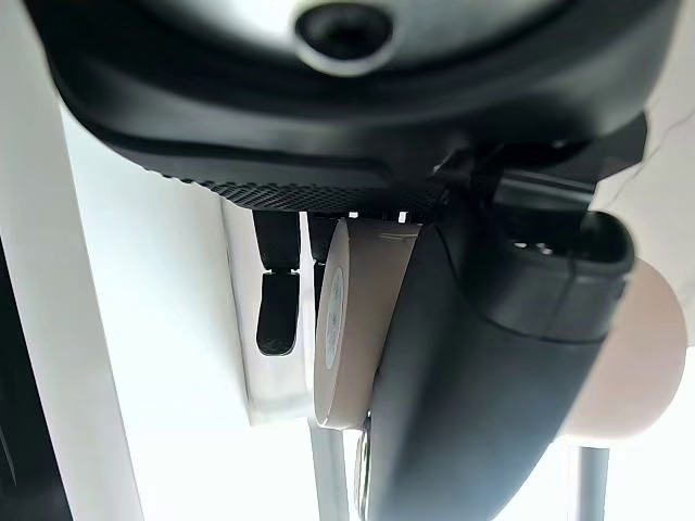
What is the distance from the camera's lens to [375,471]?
3.59 inches

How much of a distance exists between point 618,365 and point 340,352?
0.293ft

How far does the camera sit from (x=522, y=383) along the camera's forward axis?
0.07 meters

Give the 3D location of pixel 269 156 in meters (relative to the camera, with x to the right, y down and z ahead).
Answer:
(-0.016, -0.021, 0.059)

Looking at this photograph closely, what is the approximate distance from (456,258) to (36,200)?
0.24m

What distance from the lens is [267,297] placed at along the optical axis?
0.16 metres

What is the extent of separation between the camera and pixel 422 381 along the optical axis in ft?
0.25

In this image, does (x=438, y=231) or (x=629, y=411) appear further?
(x=629, y=411)

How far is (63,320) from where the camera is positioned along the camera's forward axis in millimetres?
204

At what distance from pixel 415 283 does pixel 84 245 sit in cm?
22.0

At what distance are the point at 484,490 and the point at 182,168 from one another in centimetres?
9.3

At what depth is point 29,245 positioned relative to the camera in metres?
0.20

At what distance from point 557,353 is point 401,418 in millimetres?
42

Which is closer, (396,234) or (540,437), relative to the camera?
(540,437)

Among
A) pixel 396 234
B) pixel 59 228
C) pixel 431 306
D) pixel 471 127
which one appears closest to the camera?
pixel 471 127

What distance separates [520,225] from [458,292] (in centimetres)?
1.6

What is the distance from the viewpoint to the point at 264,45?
1.82 inches

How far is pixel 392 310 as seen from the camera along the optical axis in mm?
93

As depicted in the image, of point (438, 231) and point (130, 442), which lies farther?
point (130, 442)

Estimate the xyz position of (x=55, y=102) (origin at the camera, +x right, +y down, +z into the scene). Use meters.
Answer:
(-0.174, -0.097, 0.186)

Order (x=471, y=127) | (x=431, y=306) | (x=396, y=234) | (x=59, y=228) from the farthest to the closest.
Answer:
(x=59, y=228)
(x=396, y=234)
(x=431, y=306)
(x=471, y=127)

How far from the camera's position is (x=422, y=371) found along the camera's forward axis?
7.6 cm

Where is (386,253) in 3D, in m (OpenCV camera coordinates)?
(0.007, -0.006, 0.097)
